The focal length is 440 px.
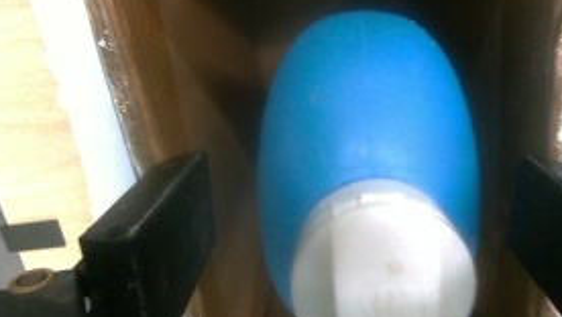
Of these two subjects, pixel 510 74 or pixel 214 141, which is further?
pixel 214 141

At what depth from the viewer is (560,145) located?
3.25 inches

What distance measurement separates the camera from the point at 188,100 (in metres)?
0.138

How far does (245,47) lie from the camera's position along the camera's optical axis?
8.66 inches

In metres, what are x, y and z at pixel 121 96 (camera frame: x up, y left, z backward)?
(0.014, 0.036, -0.103)

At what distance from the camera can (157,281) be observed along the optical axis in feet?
0.250

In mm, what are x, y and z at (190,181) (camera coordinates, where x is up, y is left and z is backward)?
(-5, 18, -92)

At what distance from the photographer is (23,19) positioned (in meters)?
0.289

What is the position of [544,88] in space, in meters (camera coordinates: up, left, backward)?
(0.016, -0.061, -0.097)

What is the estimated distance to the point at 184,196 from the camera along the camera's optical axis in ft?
0.291

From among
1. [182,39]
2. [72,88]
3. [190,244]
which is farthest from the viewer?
[72,88]

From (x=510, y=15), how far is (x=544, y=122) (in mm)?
41

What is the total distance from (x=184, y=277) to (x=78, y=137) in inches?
9.63

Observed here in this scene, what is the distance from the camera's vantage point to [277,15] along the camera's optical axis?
24.9 cm

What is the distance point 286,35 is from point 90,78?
0.420 feet

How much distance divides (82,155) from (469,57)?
0.254m

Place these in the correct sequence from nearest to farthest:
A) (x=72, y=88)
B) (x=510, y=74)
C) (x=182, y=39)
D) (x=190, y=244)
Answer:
(x=190, y=244)
(x=510, y=74)
(x=182, y=39)
(x=72, y=88)

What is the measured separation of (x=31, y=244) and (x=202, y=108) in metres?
0.261

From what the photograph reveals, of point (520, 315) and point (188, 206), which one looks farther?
point (520, 315)

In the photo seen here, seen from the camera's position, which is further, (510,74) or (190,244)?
(510,74)

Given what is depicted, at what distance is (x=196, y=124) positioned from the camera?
142mm

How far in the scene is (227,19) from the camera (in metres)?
0.191

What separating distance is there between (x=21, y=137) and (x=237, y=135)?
20.3 cm
